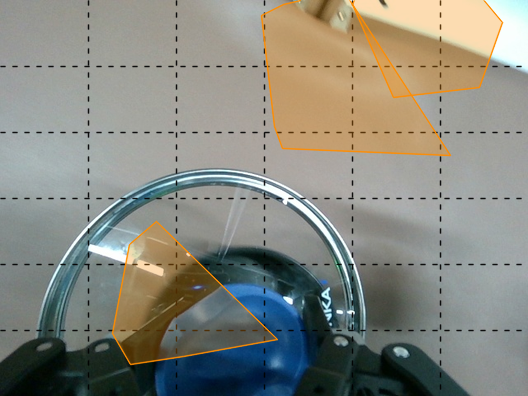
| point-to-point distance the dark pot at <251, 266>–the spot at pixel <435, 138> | 13 in |
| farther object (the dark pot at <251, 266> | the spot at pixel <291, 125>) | the spot at pixel <291, 125> |
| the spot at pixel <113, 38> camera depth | 14 in |
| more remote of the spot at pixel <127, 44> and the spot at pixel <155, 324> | the spot at pixel <127, 44> |
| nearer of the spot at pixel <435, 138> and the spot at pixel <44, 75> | the spot at pixel <44, 75> |
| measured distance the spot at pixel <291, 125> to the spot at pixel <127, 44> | 8 in |
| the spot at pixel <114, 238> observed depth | 12 in |
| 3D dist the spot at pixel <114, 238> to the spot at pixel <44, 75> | 8 in |
